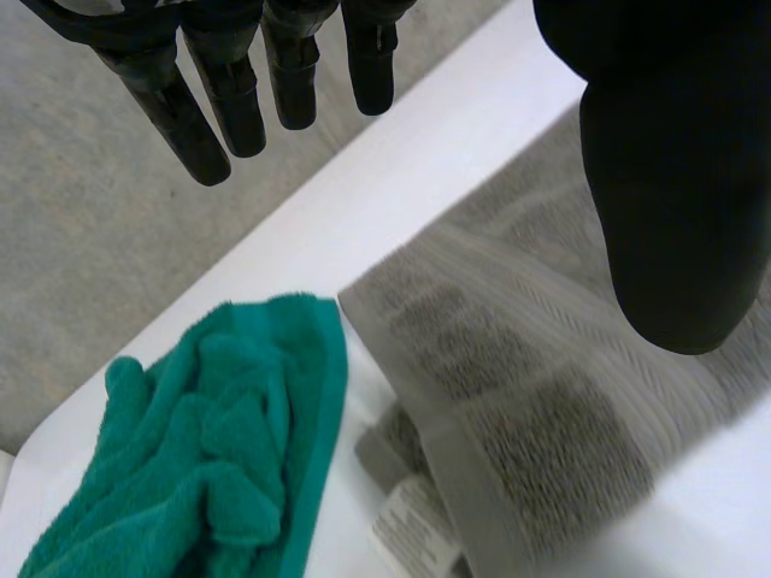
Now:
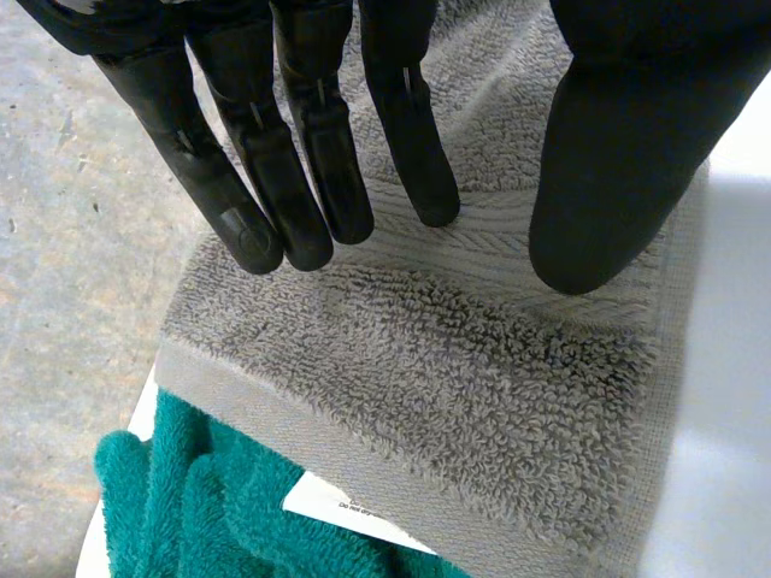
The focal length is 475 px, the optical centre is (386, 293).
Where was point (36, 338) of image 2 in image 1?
[85, 265]
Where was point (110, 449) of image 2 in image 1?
[125, 365]
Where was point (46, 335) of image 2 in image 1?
[93, 266]
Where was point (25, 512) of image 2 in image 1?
[9, 386]
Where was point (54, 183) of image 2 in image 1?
[154, 168]
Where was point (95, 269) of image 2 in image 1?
[150, 235]
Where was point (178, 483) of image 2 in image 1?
[173, 403]
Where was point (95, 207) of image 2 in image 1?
[172, 194]
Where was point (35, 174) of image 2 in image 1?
[145, 157]
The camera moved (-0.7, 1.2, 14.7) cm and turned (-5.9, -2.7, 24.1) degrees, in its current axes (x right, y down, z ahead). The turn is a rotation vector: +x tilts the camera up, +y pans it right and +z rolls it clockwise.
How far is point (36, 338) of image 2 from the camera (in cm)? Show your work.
In image 1: (85, 265)
Lens distortion: small
With the camera's turn undone = (85, 265) rotated by (5.9, 2.7, -24.1) degrees = (120, 336)
Parallax in x = 120 - 36 = 84 px
Pixels from centre = 120 - 386 = -266 px
Depth = (focal length × move right - pixels from centre × move ahead) / parallax = (475 × (-0.7) - (-266) × 14.7) / 84 = (-332.5 - (-3910.2)) / 84 = 3577.7 / 84 = 42.6 cm
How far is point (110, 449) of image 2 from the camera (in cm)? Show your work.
In image 1: (125, 365)
Lens distortion: small
With the camera's turn undone = (125, 365) rotated by (5.9, 2.7, -24.1) degrees = (197, 407)
Parallax in x = 197 - 110 = 87 px
Pixels from centre = 197 - 386 = -189 px
Depth = (focal length × move right - pixels from centre × move ahead) / parallax = (475 × (-0.7) - (-189) × 14.7) / 87 = (-332.5 - (-2778.3)) / 87 = 2445.8 / 87 = 28.1 cm
